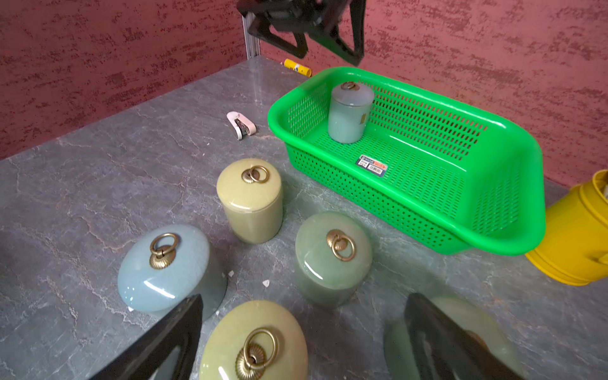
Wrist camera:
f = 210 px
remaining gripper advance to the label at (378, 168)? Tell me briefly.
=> Roughly 318 mm.
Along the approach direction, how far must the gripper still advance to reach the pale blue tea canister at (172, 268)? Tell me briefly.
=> That'd be 78 mm.
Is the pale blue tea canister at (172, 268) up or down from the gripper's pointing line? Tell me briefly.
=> The gripper should go down.
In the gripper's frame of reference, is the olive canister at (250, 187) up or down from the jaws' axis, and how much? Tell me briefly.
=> It's 26 mm down in the gripper's frame.
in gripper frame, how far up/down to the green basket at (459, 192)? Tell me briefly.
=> It's 90 mm down in the gripper's frame.
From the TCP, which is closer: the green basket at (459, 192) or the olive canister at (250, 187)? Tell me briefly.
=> Looks like the olive canister.
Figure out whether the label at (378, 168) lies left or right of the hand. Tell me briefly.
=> right
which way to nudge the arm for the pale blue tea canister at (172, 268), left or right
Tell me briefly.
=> The pale blue tea canister at (172, 268)? left.
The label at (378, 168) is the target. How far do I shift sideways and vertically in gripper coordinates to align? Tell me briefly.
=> Go 147 mm right and 65 mm down.
